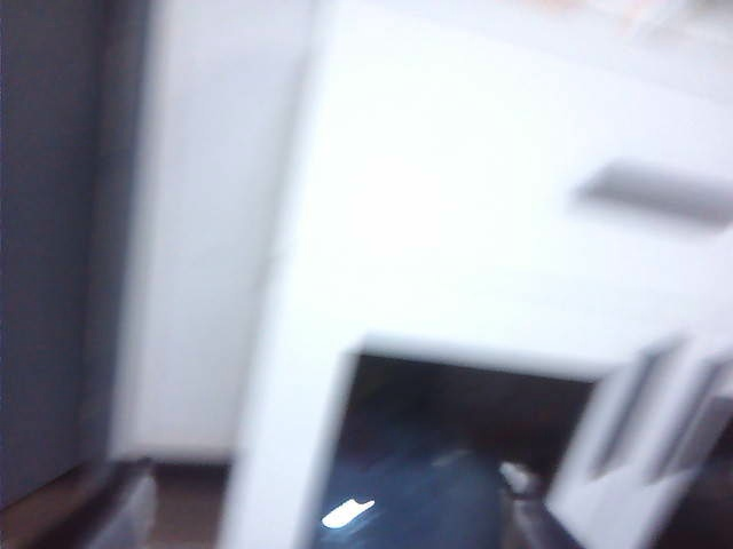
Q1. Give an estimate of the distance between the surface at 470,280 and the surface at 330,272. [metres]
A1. approx. 0.119 metres

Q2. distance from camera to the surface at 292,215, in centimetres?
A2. approx. 39.9 centimetres

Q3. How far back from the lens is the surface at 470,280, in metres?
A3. approx. 0.442 metres

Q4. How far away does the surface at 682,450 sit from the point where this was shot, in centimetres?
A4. approx. 54.7 centimetres

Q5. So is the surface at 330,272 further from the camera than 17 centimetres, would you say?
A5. yes

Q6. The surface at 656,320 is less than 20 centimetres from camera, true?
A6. no

